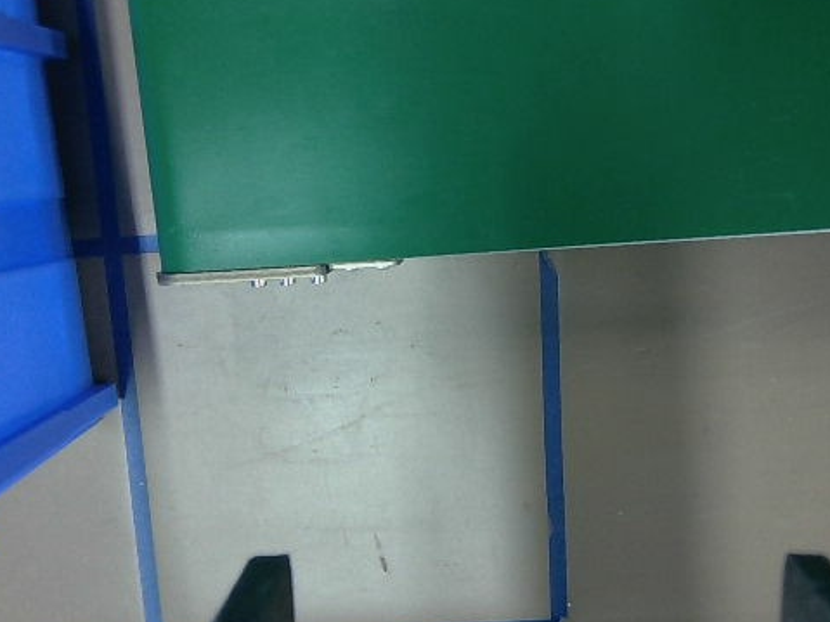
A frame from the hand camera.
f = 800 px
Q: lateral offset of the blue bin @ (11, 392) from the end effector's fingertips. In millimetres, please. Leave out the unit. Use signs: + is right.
-231
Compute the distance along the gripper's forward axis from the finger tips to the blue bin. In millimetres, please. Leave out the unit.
206
